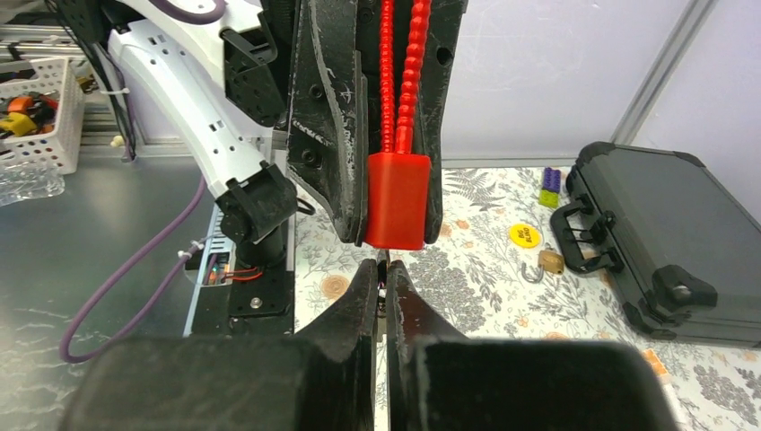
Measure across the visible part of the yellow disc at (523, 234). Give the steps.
Physical size ≈ 5.1 cm
Edges: (510, 228), (539, 242)
Size in pixels = √((539 - 510)² + (242 - 228)²) = 32 px
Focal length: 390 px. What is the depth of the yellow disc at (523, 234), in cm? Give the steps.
Distance = focal length × physical size / size in pixels = 390 × 5.1 / 32 = 62.2 cm
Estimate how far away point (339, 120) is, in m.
0.14
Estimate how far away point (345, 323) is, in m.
0.09
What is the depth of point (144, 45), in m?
0.40
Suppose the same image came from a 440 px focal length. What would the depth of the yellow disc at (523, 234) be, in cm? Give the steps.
Distance = focal length × physical size / size in pixels = 440 × 5.1 / 32 = 70.1 cm
